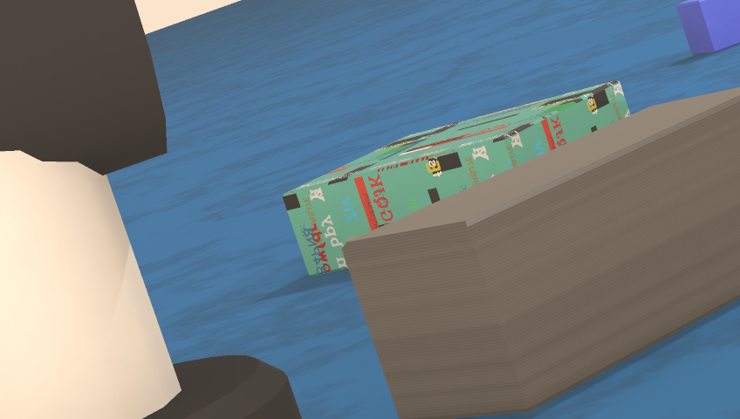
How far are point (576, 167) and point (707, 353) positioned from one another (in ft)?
0.164

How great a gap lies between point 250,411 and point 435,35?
5.090ft

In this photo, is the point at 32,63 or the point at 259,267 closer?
the point at 32,63

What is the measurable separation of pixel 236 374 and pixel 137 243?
2.212 ft

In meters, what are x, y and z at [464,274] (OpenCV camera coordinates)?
(0.019, 0.013, 0.499)

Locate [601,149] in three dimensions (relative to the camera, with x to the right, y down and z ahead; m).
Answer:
(0.050, -0.013, 0.536)

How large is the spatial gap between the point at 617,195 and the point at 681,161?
0.070ft

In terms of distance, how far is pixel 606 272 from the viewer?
517 mm

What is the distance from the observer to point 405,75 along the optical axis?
1.617 m

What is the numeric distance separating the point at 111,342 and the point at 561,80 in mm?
796

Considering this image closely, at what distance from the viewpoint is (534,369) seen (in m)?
0.501

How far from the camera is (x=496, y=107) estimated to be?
117.9cm

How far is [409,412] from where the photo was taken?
0.526 m

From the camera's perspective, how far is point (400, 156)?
0.796m

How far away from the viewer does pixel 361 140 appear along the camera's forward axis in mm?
1244

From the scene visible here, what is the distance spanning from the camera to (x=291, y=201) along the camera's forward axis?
2.634 feet

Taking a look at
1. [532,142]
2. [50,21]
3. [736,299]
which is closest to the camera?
[50,21]

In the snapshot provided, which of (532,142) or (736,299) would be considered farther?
(532,142)

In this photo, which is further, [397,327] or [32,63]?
[397,327]

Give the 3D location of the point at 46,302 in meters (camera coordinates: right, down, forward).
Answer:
(-0.054, 0.016, 0.419)

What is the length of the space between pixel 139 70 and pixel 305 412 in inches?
7.07

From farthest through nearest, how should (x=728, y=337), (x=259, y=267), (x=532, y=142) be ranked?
(x=259, y=267) > (x=532, y=142) > (x=728, y=337)

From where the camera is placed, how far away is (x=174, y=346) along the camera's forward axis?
0.755 m
